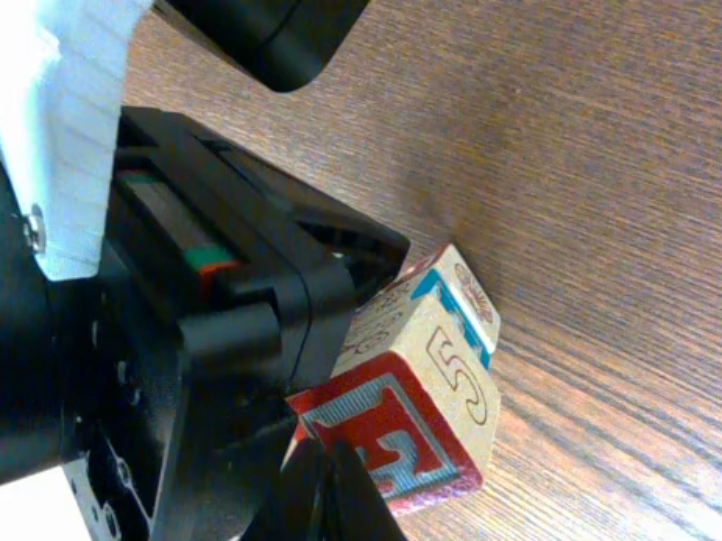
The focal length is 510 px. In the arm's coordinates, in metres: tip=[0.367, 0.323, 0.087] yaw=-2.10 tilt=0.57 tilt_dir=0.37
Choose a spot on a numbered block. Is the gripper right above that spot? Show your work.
Numbered block: pixel (407, 399)
Going straight down, the gripper lands at: (444, 357)
Error right in the picture ≈ 0.013 m, after correcting for the viewing angle (in raw pixels, the point is left of the landing spot)
Error up in the picture ≈ 0.011 m, after correcting for the viewing angle (in raw pixels, the point is below the landing spot)
Picture right, in the arm's axes = (cos(yaw), sin(yaw)) = (cos(-2.10), sin(-2.10)) = (-0.505, -0.863)
Picture up, in the arm's axes = (-sin(yaw), cos(yaw)) = (0.863, -0.505)
Move = error right * picture right + error up * picture up = 0.013 * (-0.505, -0.863) + 0.011 * (0.863, -0.505) = (0.003, -0.017) m
New position = tip + move = (0.367, 0.323) + (0.003, -0.017) = (0.370, 0.306) m
Length of the move = sqrt(0.003^2 + (-0.017)^2) = 0.017 m
Lined up (within 0.02 m)? 0.017 < 0.02, so yes
